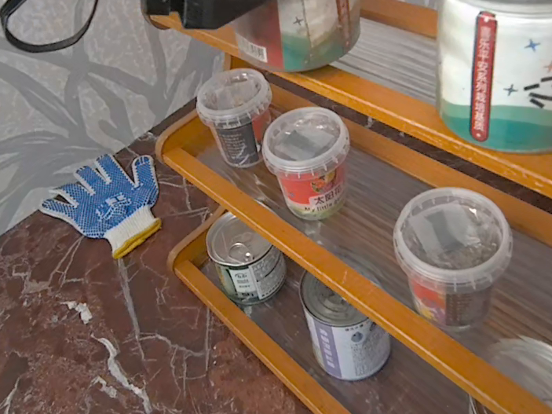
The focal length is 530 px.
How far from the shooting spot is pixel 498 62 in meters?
0.23

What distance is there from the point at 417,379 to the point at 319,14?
0.34 metres

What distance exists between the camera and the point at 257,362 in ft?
1.81

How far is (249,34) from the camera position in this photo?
12.83 inches

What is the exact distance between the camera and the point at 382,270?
40.3cm

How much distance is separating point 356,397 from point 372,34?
308 millimetres

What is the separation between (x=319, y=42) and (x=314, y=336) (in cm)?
25.8

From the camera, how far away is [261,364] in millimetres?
549

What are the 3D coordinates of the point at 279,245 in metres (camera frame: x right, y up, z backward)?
(0.002, -0.028, -0.436)

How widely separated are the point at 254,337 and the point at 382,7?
0.32 metres

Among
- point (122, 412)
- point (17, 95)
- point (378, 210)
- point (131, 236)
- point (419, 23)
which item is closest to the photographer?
point (419, 23)

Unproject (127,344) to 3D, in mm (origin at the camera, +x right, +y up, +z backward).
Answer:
(-163, -138, -599)

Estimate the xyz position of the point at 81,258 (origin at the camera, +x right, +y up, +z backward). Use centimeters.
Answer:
(-25.3, -6.0, -69.9)

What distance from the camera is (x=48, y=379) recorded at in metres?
0.59

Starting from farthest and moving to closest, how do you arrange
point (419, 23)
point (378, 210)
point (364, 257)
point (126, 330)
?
point (126, 330) > point (378, 210) > point (364, 257) > point (419, 23)

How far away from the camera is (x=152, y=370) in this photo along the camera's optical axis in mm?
571

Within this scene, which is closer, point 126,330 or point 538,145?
point 538,145

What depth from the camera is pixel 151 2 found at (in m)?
0.26

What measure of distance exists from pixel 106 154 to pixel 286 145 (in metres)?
0.56

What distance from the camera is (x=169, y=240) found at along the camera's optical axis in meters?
0.69

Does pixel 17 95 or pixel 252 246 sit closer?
pixel 252 246

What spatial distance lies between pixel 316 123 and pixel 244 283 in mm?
193
